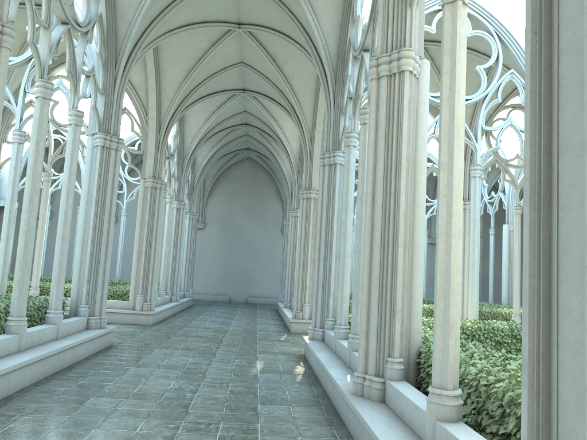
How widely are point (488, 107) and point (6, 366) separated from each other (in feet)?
31.7

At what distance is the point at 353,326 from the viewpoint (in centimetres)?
708

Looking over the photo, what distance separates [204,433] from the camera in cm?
492

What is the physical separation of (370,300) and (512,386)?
2004 millimetres

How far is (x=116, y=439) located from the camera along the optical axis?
182 inches

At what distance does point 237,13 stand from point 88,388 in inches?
367

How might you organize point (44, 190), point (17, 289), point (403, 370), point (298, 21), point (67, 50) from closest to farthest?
1. point (403, 370)
2. point (17, 289)
3. point (67, 50)
4. point (298, 21)
5. point (44, 190)

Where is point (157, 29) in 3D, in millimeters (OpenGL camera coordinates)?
(-2869, 4034, -10760)

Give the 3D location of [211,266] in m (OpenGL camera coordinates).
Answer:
(-4.33, -2.48, -26.96)

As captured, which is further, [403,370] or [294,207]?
[294,207]

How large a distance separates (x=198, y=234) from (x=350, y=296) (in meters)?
9.46

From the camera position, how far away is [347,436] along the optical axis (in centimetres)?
508

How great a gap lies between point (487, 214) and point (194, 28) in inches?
849

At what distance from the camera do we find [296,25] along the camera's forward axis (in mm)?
10587

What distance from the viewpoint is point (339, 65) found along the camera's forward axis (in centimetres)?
1019

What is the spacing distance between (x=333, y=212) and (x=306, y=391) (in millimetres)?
3934

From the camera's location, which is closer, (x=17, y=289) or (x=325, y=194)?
(x=17, y=289)

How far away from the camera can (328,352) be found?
8.29 metres

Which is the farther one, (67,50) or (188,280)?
(188,280)

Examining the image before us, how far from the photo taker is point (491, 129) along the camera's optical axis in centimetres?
1058

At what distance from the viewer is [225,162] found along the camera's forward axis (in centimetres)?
2644

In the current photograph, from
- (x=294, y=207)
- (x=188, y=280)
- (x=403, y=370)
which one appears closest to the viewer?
(x=403, y=370)

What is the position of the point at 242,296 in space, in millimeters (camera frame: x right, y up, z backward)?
(-2717, -4053, -26920)
